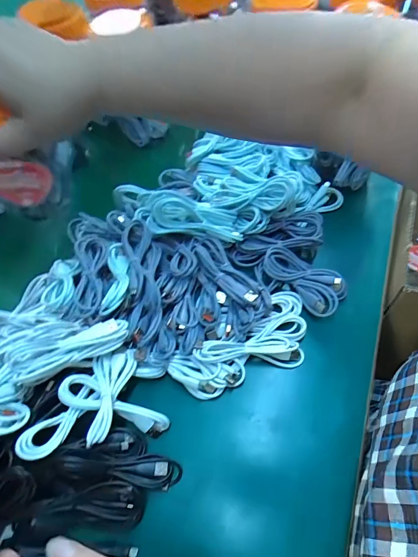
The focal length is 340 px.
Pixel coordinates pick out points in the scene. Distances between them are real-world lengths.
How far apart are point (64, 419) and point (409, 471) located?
0.306m

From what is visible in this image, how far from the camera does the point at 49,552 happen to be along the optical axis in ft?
0.557

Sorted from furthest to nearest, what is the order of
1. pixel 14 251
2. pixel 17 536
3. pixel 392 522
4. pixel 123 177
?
pixel 123 177, pixel 14 251, pixel 17 536, pixel 392 522

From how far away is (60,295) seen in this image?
0.403m

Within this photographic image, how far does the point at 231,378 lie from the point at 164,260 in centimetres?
18.5

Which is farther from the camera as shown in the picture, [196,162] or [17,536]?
[196,162]

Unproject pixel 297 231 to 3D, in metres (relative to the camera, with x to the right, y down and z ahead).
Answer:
(0.123, -0.059, 0.461)

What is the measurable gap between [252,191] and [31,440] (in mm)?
381

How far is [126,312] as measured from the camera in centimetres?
39.2

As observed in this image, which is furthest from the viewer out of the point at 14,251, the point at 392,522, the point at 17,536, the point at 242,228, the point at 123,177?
the point at 123,177

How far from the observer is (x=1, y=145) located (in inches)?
13.28

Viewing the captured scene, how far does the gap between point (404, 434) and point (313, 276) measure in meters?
0.235

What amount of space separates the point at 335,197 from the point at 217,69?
11.21 inches

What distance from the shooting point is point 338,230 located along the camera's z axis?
551 millimetres

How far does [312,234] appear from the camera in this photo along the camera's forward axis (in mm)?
448

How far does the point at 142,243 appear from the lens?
438 mm

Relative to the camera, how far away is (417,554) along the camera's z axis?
161 mm

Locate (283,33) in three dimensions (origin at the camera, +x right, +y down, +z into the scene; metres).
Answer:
(0.059, -0.180, 0.284)

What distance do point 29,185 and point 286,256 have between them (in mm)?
298

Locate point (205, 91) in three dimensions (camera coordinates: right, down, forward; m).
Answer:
(0.000, -0.159, 0.329)

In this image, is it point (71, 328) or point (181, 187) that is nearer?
point (71, 328)

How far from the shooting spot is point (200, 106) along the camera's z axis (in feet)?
1.057

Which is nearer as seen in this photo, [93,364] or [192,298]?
[93,364]
